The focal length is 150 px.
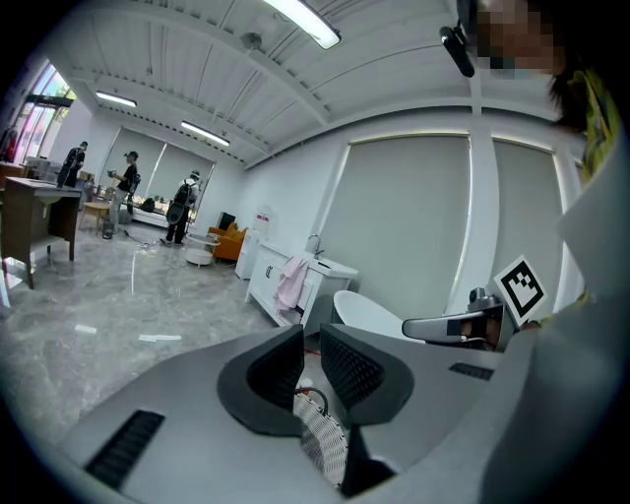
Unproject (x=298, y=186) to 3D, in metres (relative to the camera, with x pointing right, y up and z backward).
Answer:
(-0.212, 1.071, -2.258)

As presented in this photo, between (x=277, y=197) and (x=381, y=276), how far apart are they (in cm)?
224.4

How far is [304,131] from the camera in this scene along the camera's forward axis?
2307 millimetres

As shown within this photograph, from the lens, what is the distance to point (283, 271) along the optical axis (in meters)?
1.169

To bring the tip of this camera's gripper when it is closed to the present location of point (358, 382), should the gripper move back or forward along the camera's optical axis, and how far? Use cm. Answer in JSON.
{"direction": "back", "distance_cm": 4.4}

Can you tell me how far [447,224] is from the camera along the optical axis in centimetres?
100.5

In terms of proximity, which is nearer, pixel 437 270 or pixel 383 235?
pixel 437 270

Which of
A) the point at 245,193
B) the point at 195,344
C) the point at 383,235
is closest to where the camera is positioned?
the point at 195,344

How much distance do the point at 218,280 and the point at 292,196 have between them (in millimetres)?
1727

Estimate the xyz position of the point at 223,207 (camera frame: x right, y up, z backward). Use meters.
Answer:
(-2.890, 1.518, -4.364)

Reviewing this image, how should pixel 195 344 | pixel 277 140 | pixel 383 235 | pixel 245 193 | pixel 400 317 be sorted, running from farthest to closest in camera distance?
pixel 245 193, pixel 277 140, pixel 383 235, pixel 400 317, pixel 195 344

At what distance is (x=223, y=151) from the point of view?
150.21 inches

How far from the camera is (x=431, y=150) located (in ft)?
3.715

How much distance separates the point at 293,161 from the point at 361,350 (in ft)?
10.105

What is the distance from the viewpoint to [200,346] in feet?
2.610

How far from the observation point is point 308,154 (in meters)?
2.299

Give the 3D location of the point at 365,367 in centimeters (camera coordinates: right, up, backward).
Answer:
(2.8, -6.0, -6.4)

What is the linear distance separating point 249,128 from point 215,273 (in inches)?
120.21

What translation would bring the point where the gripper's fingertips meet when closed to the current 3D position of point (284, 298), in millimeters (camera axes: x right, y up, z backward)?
(-220, -304, -1019)

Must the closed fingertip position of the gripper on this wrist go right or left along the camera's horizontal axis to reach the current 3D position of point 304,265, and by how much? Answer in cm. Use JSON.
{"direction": "left", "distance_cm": 6.4}

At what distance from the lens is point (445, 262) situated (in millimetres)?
981

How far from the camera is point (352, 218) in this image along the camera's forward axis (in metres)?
1.665

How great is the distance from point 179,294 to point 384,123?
3.139 meters

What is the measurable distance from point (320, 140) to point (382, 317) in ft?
8.857

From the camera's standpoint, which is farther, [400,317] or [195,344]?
[400,317]

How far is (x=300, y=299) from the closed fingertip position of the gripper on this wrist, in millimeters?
1042

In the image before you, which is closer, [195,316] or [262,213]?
[195,316]
